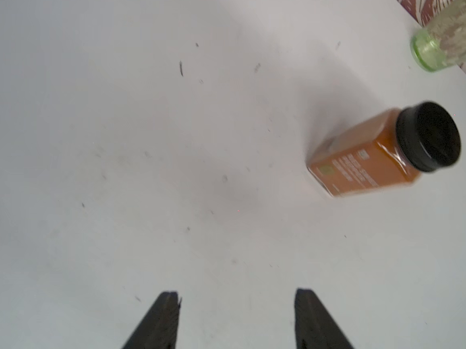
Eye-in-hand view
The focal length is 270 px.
To touch the orange spice bottle, the robot must shift its gripper 0.106 m right, 0.012 m up and 0.092 m forward.
